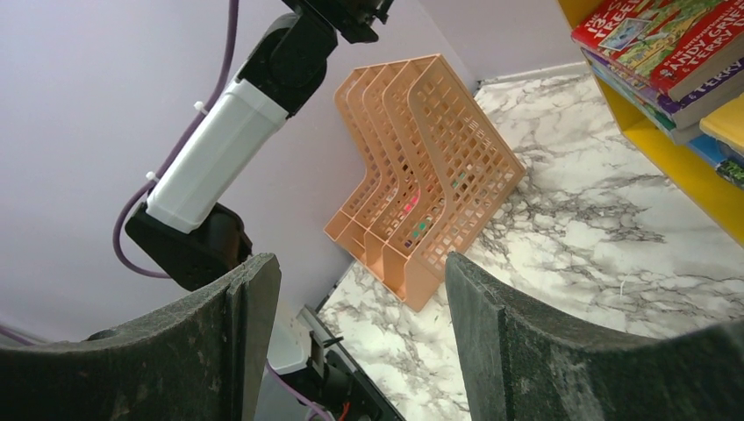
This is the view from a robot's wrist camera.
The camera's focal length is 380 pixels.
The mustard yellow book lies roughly 31.3 cm from the fingertips.
